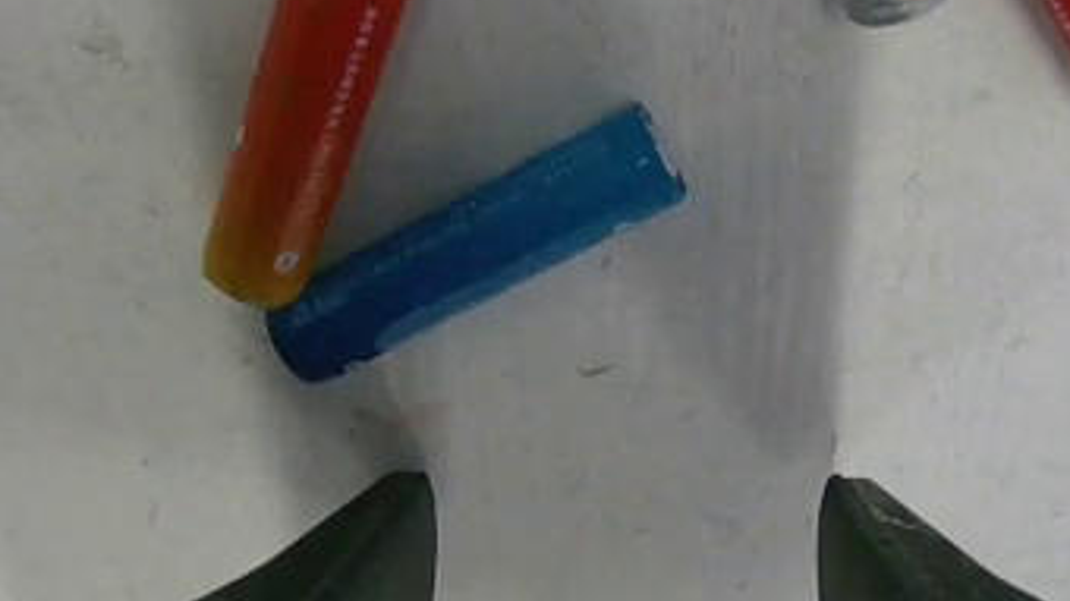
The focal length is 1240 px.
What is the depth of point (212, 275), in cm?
11.6
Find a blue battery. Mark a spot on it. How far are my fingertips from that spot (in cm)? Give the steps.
Where the fingertips would meet: pixel (620, 504), depth: about 14.9 cm
Blue battery: pixel (599, 180), depth: about 11.7 cm
Forward = object depth - fingertip depth = 11.7 - 14.9 = -3.2 cm
Right of the fingertips: about -0.1 cm
Down from the fingertips: about -3.4 cm
Straight-line distance = sqrt(forward^2 + right^2 + down^2) = sqrt((-3.2)^2 + (-0.1)^2 + (-3.4)^2) = 4.7 cm
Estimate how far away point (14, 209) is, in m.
0.12
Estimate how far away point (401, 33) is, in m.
0.11
